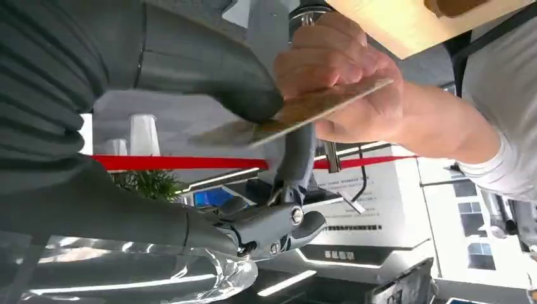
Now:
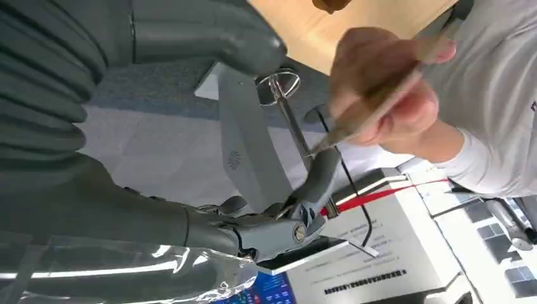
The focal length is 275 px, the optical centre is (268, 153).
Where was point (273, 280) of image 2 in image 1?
hidden
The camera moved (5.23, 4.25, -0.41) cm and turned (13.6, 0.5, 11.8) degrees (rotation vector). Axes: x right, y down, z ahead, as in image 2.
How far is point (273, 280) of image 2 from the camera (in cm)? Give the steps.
Same point in image 1: hidden, so can't triangulate
Depth ≈ 694.1 cm
